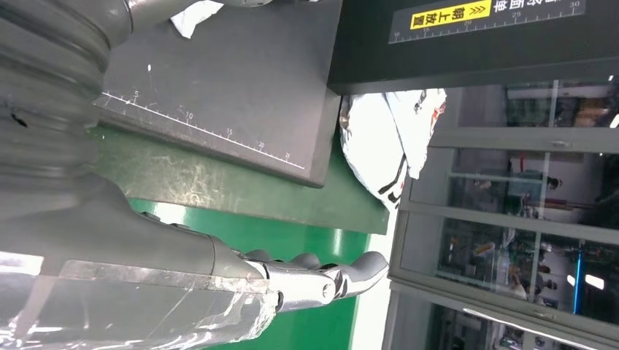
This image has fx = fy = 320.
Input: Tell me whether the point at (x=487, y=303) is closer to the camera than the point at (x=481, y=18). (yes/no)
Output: No.
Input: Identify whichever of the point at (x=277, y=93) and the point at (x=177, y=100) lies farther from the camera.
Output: The point at (x=277, y=93).
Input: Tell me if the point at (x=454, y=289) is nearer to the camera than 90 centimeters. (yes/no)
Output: No.
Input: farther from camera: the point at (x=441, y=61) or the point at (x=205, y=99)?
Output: The point at (x=441, y=61).
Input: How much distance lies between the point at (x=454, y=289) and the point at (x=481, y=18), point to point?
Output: About 216.6 centimeters.
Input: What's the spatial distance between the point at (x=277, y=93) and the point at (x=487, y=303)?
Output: About 219.5 centimeters.
